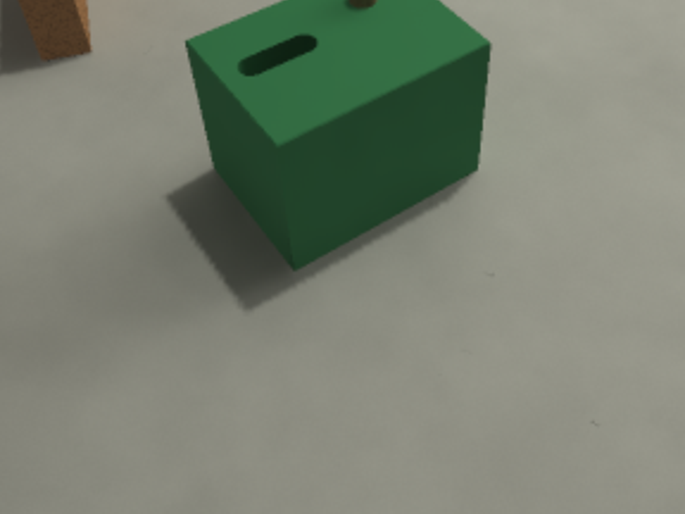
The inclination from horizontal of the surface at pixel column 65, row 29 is 90°.
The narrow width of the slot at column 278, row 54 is 0.9 centimeters.
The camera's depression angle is 53°.
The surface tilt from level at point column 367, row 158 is 90°.
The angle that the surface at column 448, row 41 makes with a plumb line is 90°.
